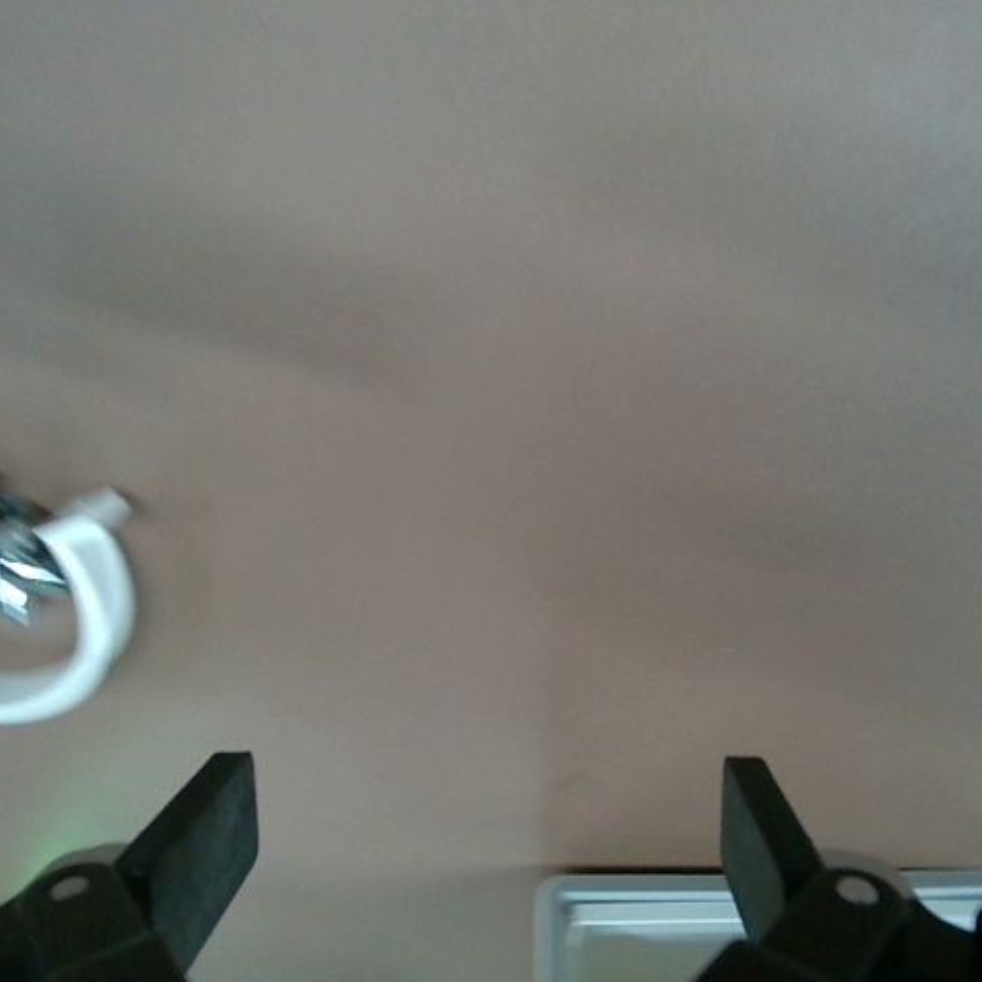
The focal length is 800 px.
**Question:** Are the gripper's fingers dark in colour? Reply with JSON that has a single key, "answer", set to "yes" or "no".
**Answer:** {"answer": "yes"}

**Question:** What forward advance puts the fingertips level with the point seen at (x=698, y=923)? A rough figure will do. Say it as you would aloud.
**Answer:** twenty-eight centimetres

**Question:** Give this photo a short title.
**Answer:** Open gripper over a mostly bare surface

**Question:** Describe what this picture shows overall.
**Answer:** Two dark gripper fingers reach in from the bottom of the view over a plain, brownish-grey surface. A white curved object with something shiny and metallic beside it is cut off at the left edge. A pale, rounded-corner rim of some object shows at the bottom right, partly behind a finger.

